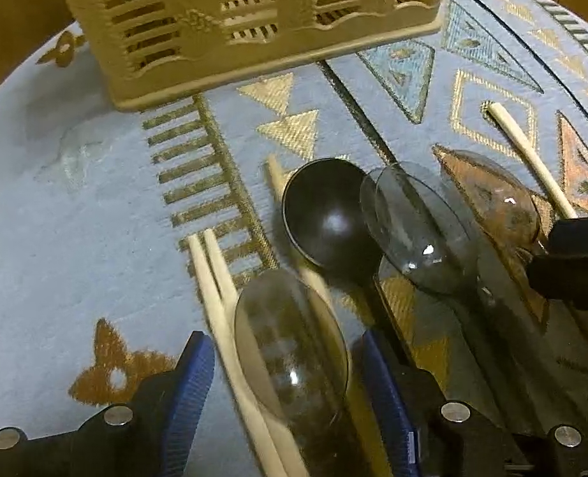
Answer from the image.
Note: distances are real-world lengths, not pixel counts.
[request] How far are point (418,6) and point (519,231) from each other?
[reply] 12.4cm
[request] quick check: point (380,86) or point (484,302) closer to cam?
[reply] point (484,302)
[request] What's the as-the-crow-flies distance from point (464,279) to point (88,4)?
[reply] 17.6cm
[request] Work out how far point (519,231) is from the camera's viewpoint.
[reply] 14.2cm
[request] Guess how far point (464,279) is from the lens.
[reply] 13.5cm
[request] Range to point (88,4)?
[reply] 11.4cm
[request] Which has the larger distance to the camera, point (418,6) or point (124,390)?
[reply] point (418,6)
